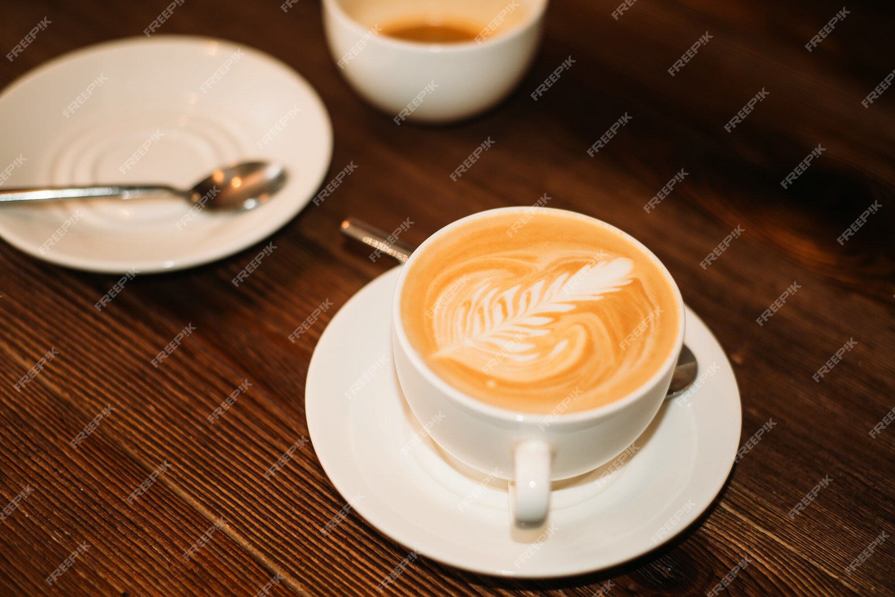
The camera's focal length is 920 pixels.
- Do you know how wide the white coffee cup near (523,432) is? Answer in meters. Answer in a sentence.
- Measured across, the white coffee cup near (523,432) comes to 0.099 m.
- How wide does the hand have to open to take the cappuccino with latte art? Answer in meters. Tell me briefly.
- The cappuccino with latte art measures 0.095 m across.
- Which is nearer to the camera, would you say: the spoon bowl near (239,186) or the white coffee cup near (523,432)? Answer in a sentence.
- Between the spoon bowl near (239,186) and the white coffee cup near (523,432), the one more in the foreground is the white coffee cup.
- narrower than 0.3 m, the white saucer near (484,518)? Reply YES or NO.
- YES
